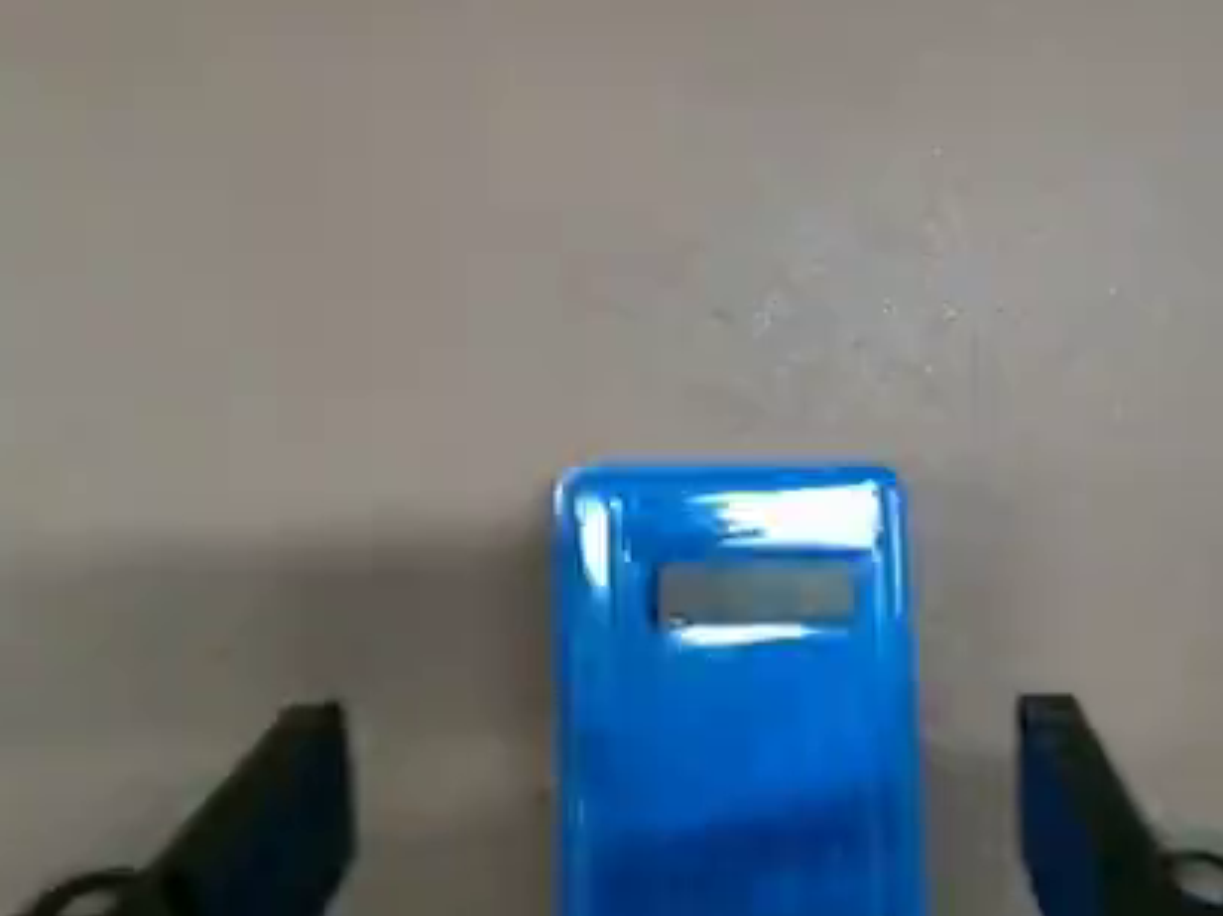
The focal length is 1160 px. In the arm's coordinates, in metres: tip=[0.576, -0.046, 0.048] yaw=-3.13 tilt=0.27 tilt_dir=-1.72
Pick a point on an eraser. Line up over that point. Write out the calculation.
Eraser: pixel (739, 715)
Going straight down, the gripper lands at: (694, 700)
Gap right in the picture ≈ 0.006 m
Gap up in the picture ≈ -0.002 m
Picture right, in the arm's axes = (cos(yaw), sin(yaw)) = (cos(-3.13), sin(-3.13)) = (-1.000, -0.012)
Picture up, in the arm's axes = (-sin(yaw), cos(yaw)) = (0.012, -1.000)
Move = gap right * picture right + gap up * picture up = 0.006 * (-1.000, -0.012) + (-0.002) * (0.012, -1.000) = (-0.006, 0.002) m
Target = tip + move = (0.576, -0.046) + (-0.006, 0.002) = (0.570, -0.044) m
Distance to move = sqrt((-0.006)^2 + 0.002^2) = 0.006 m
Lined up before moving (within 0.02 m)? 0.006 < 0.02, so yes
